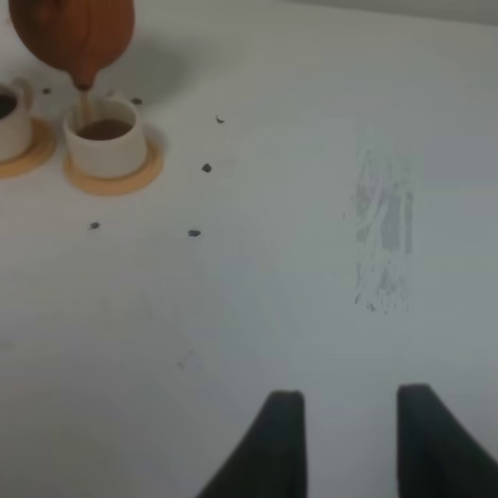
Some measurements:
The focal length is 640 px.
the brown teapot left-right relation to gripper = Left
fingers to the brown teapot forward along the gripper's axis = 356 millimeters
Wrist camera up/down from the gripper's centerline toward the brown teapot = Up
